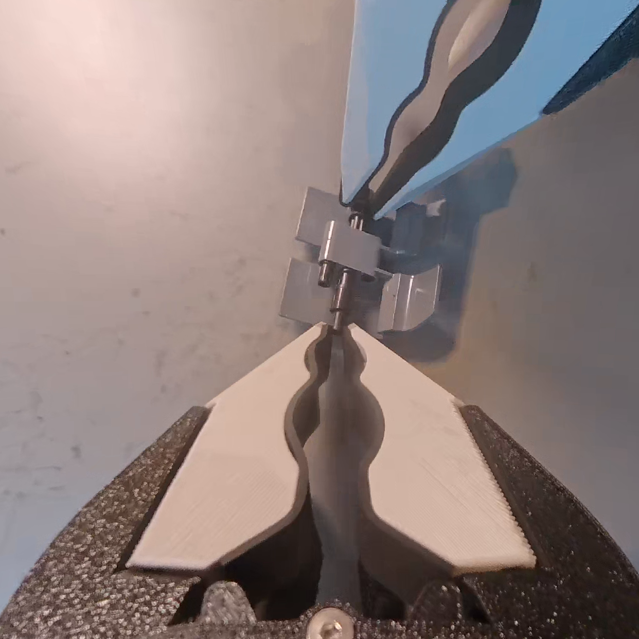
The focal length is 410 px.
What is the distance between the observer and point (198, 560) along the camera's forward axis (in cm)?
6.1

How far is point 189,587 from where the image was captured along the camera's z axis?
2.25 inches

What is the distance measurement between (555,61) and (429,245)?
0.067 m

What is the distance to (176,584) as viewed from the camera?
58 millimetres

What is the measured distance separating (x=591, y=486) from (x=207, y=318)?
162 mm

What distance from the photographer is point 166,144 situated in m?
0.181

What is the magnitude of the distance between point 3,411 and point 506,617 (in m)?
0.167

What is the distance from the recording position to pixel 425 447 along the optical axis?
8.1 cm

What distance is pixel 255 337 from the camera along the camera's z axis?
160mm

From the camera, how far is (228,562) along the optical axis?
61 millimetres

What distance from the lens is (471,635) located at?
46mm

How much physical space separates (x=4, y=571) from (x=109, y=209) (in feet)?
0.434

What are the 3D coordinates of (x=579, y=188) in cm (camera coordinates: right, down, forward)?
(11.4, -5.5, 18.4)

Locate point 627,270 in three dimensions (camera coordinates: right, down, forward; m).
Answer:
(0.133, -0.019, 0.174)

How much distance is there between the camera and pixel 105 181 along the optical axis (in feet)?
0.573

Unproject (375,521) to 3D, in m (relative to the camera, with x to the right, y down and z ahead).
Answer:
(0.010, 0.035, 0.066)
